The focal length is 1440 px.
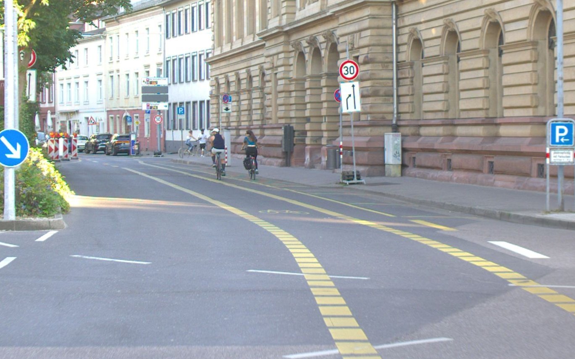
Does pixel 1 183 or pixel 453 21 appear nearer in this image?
pixel 1 183

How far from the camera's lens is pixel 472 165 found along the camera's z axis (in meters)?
39.6

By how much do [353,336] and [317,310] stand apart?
1589 mm

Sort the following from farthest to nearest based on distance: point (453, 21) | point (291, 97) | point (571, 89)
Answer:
point (291, 97) > point (453, 21) > point (571, 89)

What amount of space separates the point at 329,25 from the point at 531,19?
19.4 meters

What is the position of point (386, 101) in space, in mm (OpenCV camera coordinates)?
(3149, -2465, 46073)

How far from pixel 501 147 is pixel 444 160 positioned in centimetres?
484

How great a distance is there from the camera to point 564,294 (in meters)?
13.8

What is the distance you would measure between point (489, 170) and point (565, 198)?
6857 mm

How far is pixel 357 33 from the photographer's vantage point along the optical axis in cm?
4924

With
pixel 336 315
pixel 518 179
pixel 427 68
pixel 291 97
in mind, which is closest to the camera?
pixel 336 315

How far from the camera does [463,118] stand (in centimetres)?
4173

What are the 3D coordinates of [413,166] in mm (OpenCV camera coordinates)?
(3946, -421, 45108)

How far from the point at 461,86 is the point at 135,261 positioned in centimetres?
2591

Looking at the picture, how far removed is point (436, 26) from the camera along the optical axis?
43.4 metres

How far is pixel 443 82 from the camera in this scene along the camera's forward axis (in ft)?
141

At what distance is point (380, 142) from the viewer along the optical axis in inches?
1805

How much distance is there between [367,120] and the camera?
48.6m

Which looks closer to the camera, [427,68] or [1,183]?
[1,183]

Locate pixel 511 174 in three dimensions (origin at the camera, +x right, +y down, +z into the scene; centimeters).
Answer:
(570, -11, 3688)

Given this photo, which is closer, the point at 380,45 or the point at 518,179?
the point at 518,179

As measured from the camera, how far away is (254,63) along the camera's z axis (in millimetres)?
74862

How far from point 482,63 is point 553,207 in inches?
444
